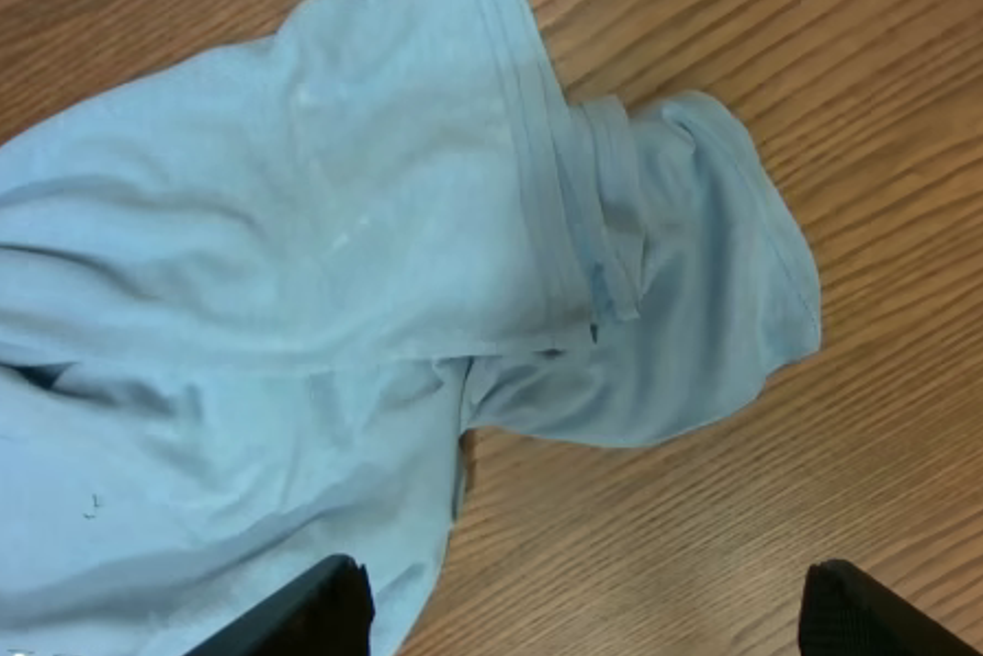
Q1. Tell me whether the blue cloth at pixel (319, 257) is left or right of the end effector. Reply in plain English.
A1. Looks like left.

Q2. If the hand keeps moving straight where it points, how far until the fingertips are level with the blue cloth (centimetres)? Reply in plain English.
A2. 20.4 cm from the fingertips.

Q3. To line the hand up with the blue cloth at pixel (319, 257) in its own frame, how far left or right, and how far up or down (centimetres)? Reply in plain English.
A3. Move the gripper 10.9 cm to the left and 2.0 cm down.

